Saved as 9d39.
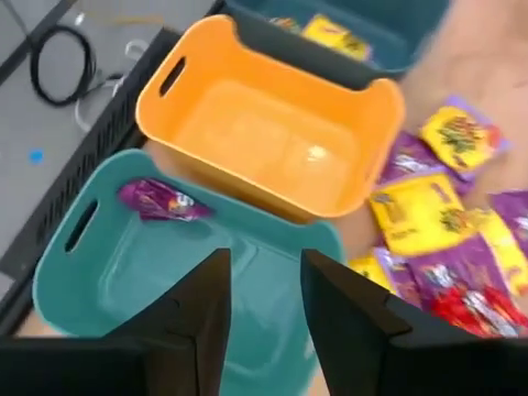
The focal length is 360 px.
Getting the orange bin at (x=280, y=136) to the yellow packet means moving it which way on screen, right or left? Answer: right
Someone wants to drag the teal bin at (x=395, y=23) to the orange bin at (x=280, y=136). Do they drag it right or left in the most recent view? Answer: left
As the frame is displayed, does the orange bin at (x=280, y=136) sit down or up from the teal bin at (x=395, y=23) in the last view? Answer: down
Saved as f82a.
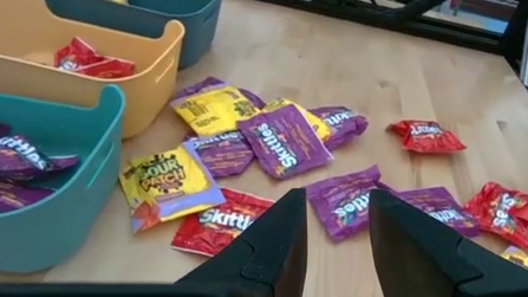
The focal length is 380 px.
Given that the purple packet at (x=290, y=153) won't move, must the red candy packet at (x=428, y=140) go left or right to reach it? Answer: left
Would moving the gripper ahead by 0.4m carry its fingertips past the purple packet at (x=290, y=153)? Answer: yes
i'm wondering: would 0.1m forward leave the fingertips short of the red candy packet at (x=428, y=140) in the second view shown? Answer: yes
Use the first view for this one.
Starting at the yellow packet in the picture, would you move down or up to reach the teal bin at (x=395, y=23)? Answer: up
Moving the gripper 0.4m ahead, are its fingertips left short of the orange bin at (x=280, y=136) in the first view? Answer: no
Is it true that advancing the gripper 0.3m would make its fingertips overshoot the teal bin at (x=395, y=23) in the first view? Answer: no
